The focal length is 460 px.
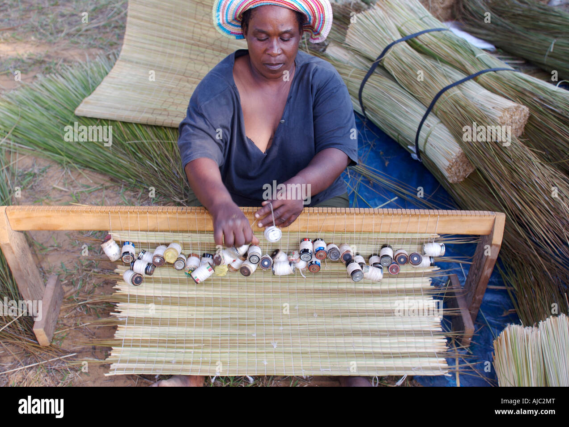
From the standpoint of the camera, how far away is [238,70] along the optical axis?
1922 mm

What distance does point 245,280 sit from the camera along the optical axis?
203cm

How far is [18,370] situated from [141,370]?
702mm

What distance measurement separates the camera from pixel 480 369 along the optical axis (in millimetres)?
2103

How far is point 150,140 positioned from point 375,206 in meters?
1.50

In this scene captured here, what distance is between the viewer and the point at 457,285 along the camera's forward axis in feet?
7.02

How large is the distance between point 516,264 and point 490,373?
0.60 m

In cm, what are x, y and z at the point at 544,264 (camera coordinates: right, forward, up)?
(124, 217, -24)

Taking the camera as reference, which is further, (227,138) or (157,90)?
(157,90)

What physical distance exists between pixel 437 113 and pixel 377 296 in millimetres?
1153

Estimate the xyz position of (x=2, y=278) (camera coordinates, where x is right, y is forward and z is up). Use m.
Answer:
(-1.39, 2.25, -0.32)

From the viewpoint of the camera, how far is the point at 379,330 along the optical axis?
1.94m

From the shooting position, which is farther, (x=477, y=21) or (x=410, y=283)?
(x=477, y=21)

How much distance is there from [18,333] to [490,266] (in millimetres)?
2147

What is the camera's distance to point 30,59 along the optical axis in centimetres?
387

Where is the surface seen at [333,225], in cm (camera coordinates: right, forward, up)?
(20, 190, -5)

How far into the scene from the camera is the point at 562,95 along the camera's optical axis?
2.37 meters

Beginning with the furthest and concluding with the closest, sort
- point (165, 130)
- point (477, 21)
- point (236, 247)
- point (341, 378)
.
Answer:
1. point (477, 21)
2. point (165, 130)
3. point (341, 378)
4. point (236, 247)

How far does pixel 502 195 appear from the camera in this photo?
2.28 metres

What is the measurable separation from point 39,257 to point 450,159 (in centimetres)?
231

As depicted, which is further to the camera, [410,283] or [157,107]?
[157,107]

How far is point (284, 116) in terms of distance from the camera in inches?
76.0

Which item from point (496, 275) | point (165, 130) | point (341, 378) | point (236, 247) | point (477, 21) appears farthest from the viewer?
point (477, 21)
